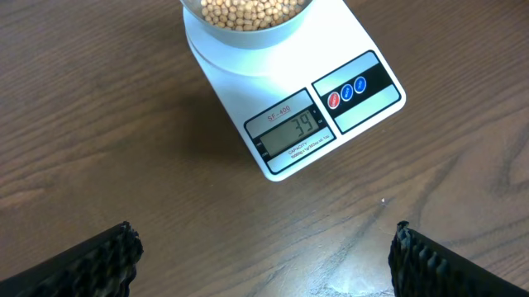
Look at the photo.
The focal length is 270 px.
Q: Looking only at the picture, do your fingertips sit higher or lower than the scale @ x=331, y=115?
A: Lower.
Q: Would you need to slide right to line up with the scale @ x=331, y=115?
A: Yep.
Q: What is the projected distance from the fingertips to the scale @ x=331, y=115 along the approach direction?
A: About 16.3 cm.
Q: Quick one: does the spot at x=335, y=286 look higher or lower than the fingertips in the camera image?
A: Lower.
